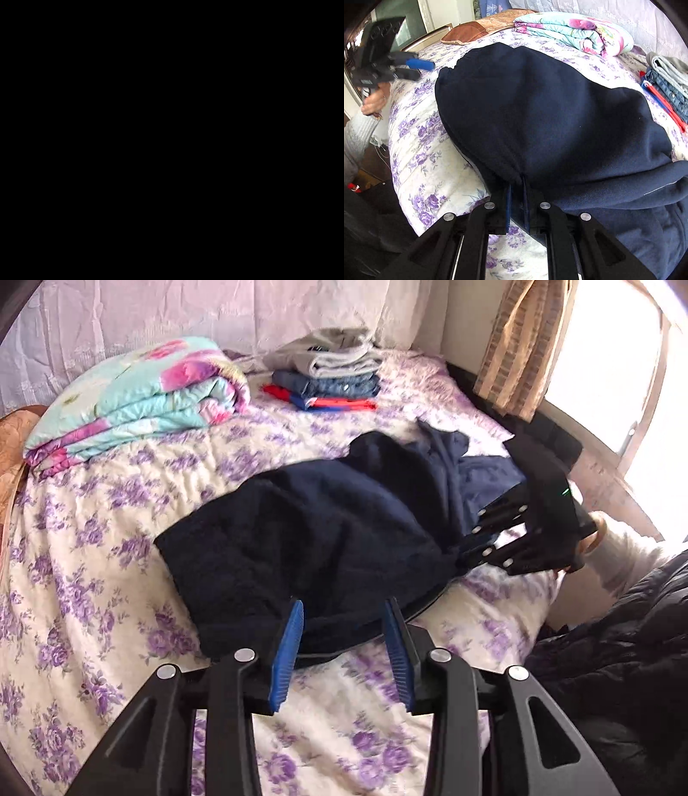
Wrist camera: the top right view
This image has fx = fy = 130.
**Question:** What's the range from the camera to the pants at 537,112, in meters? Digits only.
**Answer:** 0.132

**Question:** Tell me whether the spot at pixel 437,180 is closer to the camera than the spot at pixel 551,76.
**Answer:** Yes.

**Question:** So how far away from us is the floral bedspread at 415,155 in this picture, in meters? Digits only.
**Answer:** 0.137

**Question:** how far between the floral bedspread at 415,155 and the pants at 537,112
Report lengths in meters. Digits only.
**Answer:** 0.163

